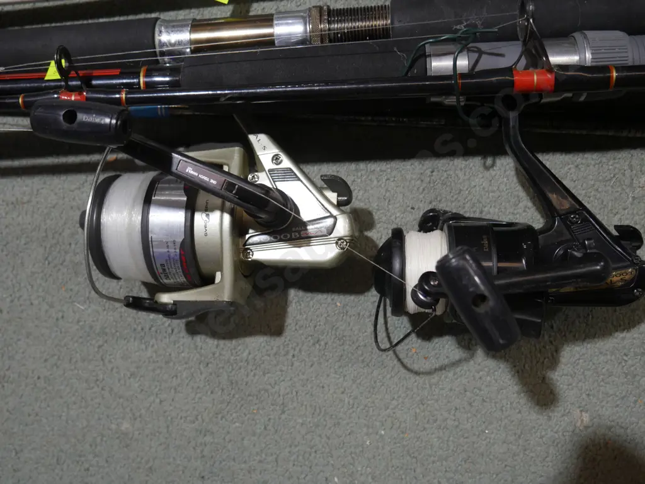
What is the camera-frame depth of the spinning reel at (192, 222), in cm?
36.3
